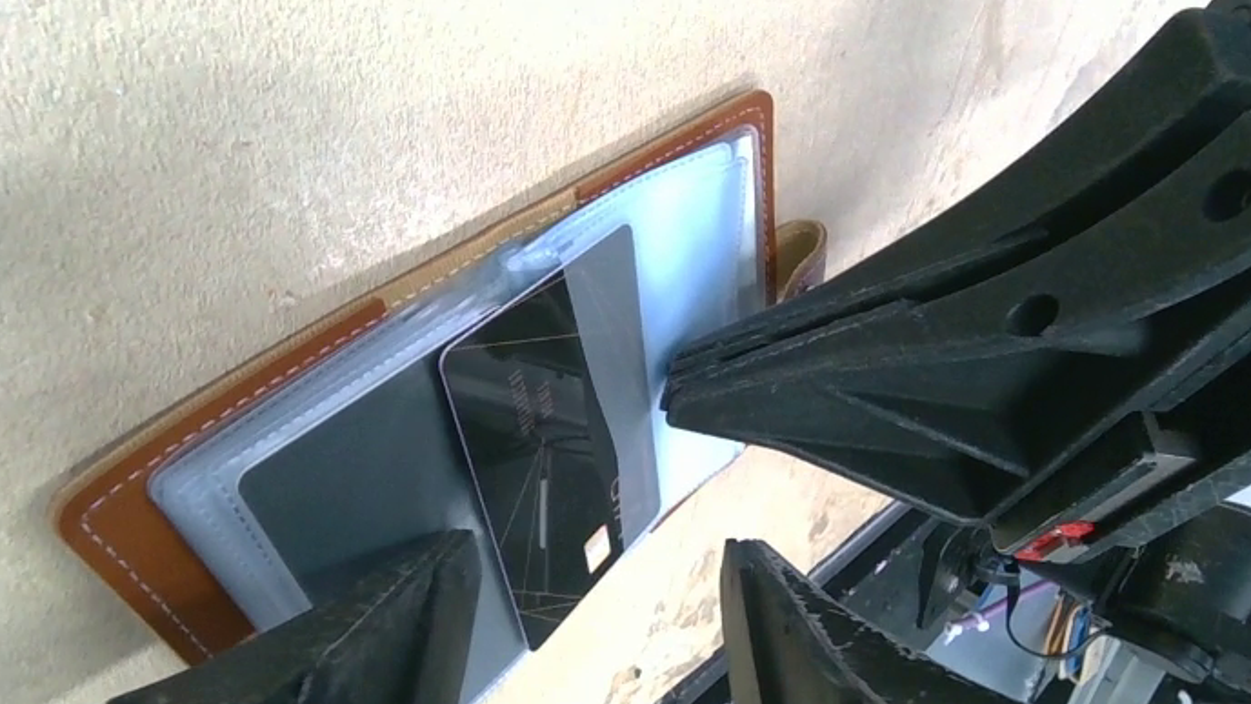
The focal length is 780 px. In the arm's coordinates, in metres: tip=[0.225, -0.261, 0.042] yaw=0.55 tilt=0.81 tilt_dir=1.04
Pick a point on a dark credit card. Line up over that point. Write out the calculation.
Dark credit card: at (555, 457)
Spot straight below the gripper: (522, 498)
Offset right in the picture ~ 0.010 m
Offset up in the picture ~ 0.005 m
Picture right, in the arm's axes = (cos(yaw), sin(yaw)) = (cos(0.55), sin(0.55)) = (0.853, 0.523)
Picture up, in the arm's axes = (-sin(yaw), cos(yaw)) = (-0.523, 0.853)
Move = offset right * picture right + offset up * picture up = 0.010 * (0.853, 0.523) + 0.005 * (-0.523, 0.853) = (0.006, 0.009) m
Target = tip + move = (0.225, -0.261) + (0.006, 0.009) = (0.231, -0.252) m
Length of the move = sqrt(0.006**2 + 0.009**2) = 0.011 m
Lined up already (within 0.02 m)? 0.011 < 0.02, so yes
